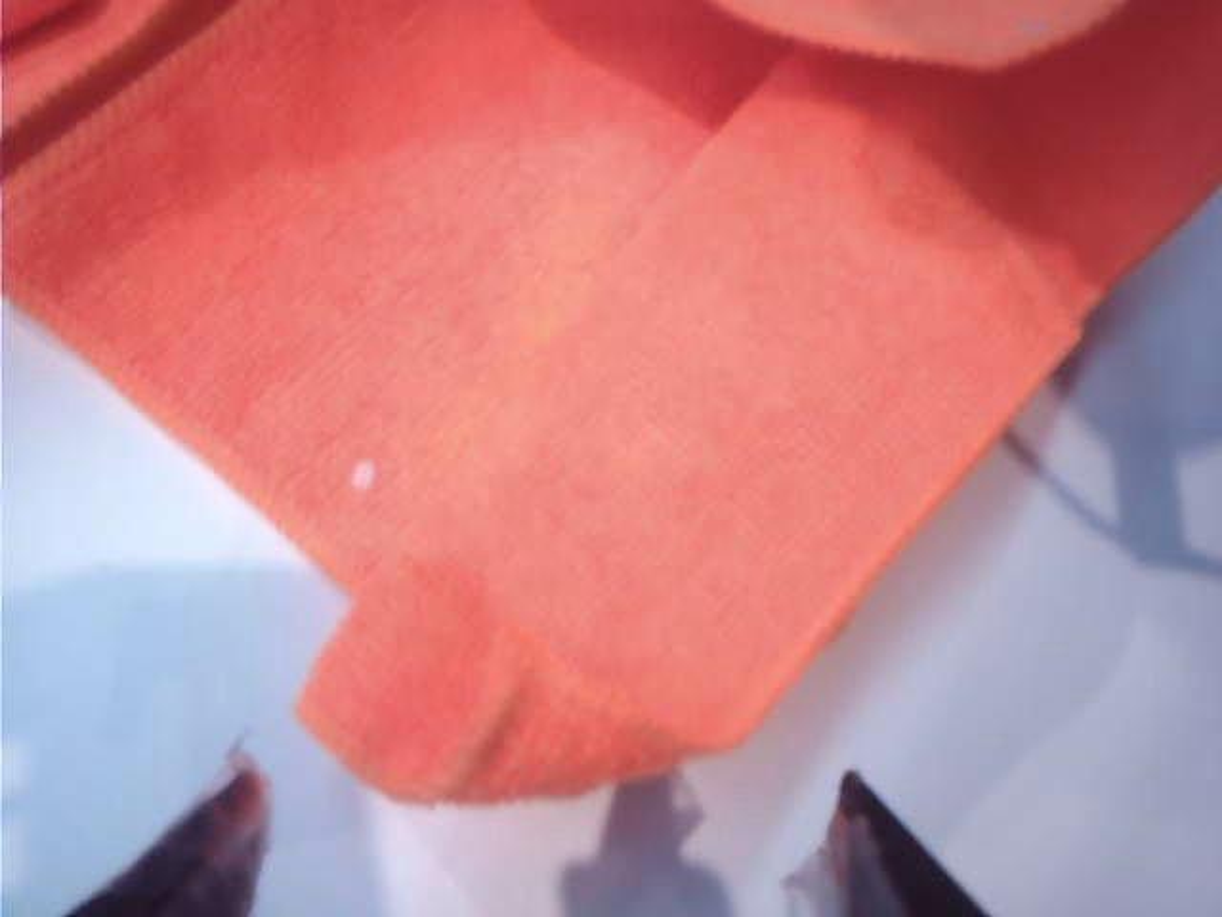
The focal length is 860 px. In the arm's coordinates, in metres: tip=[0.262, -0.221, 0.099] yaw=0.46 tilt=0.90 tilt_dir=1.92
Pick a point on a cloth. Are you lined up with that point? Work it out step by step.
Cloth: at (600, 323)
Where the gripper would land if lowered straight down: (523, 809)
Error right in the picture ≈ 0.008 m
Error up in the picture ≈ 0.083 m
Picture right, in the arm's axes = (cos(yaw), sin(yaw)) = (cos(0.46), sin(0.46)) = (0.896, 0.444)
Picture up, in the arm's axes = (-sin(yaw), cos(yaw)) = (-0.444, 0.896)
Move = error right × picture right + error up × picture up = 0.008 × (0.896, 0.444) + 0.083 × (-0.444, 0.896) = (-0.030, 0.078) m
Target = tip + move = (0.262, -0.221) + (-0.030, 0.078) = (0.232, -0.143) m
Distance to move = √((-0.030)² + 0.078²) = 0.084 m
Lined up (within 0.02 m)? 0.084 ≥ 0.02, so no
